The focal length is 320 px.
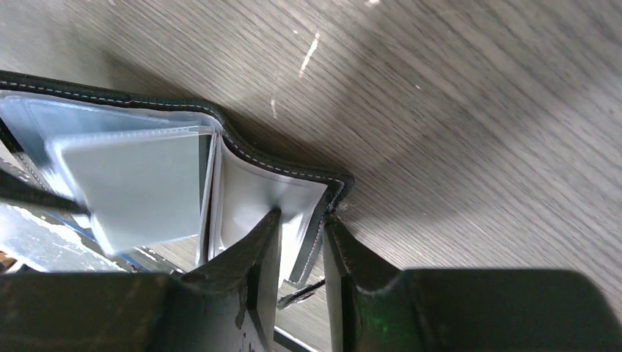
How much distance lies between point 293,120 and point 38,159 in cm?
10.5

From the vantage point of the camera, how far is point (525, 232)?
11.4 centimetres

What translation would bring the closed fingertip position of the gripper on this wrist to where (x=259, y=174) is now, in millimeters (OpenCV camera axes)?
(-17, -20, -16)

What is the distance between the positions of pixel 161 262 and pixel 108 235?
6.53 inches

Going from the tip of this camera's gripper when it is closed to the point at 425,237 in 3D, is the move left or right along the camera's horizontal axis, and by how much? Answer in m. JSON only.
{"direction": "right", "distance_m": 0.054}

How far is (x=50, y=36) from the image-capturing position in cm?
13.3

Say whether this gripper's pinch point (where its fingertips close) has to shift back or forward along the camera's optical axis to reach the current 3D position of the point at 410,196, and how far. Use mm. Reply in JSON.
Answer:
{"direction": "back", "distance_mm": 27}

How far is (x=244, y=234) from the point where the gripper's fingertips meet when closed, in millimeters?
40

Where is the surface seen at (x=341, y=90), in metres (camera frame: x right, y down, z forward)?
(0.011, -0.028, 0.101)

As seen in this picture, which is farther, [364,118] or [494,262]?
[494,262]

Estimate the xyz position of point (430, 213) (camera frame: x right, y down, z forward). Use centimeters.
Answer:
(4.9, 1.3, 12.5)

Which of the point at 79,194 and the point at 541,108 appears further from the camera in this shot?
the point at 79,194

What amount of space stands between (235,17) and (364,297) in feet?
0.29

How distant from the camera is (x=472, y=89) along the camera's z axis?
86 mm

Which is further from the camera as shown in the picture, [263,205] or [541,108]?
[263,205]

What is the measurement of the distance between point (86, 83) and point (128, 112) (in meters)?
0.04

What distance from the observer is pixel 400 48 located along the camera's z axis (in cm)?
8.5

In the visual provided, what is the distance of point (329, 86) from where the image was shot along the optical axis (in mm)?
101

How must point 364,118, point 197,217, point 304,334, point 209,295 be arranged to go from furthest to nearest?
point 304,334 > point 197,217 > point 364,118 > point 209,295

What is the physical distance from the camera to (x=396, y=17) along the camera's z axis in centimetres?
8.0

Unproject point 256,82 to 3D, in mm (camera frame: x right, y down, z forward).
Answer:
(-18, -34, 110)

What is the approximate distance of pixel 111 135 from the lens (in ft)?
0.39

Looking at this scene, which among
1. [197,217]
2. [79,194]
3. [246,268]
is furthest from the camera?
[197,217]

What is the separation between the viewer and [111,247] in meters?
0.16

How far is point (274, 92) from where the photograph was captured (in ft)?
0.36

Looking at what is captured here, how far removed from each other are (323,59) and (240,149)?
0.171 feet
